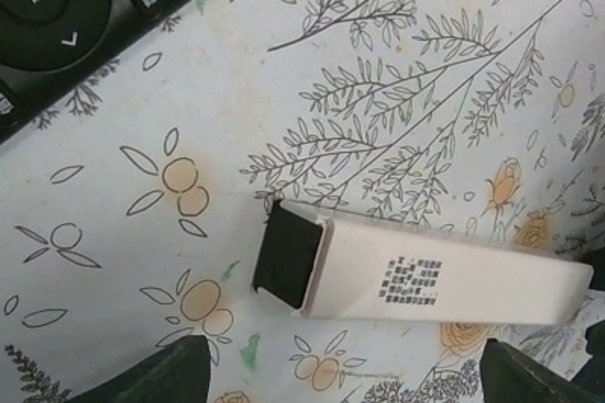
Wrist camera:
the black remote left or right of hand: left
